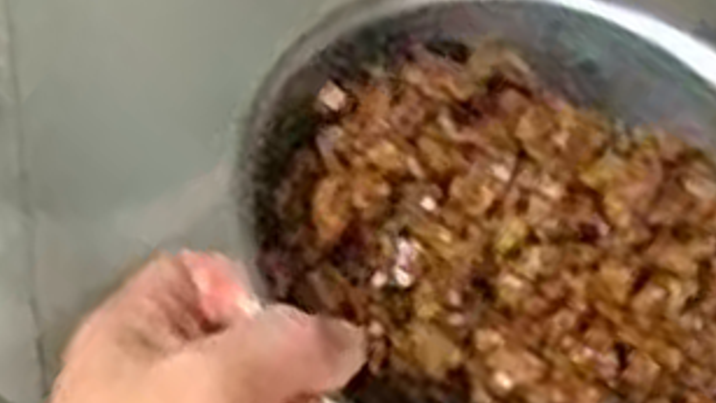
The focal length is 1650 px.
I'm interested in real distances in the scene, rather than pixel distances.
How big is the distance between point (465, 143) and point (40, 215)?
341 mm

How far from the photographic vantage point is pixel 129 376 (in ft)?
1.421

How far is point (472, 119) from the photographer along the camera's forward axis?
0.528 meters

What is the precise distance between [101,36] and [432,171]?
269mm

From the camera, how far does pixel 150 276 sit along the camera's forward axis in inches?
19.47

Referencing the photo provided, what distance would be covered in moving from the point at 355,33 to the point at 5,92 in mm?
247

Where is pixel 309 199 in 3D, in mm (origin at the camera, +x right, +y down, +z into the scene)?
(-16, -1, 546)

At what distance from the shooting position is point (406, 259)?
53.0cm

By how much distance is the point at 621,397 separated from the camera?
1.723ft

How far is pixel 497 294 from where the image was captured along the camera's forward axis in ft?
1.704

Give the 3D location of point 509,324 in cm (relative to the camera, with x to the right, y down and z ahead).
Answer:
(4.7, 3.9, 52.2)

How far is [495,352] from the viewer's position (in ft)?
1.716

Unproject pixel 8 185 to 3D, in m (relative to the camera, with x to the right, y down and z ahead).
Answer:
(-0.169, -0.008, 0.790)

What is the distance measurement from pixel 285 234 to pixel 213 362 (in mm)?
126

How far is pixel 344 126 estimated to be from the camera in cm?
55.4

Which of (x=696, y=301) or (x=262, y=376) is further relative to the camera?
(x=696, y=301)

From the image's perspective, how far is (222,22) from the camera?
76.6cm

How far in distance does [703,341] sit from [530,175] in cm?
7.8

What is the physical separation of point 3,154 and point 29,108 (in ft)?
0.113

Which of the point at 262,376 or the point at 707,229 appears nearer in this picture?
the point at 262,376
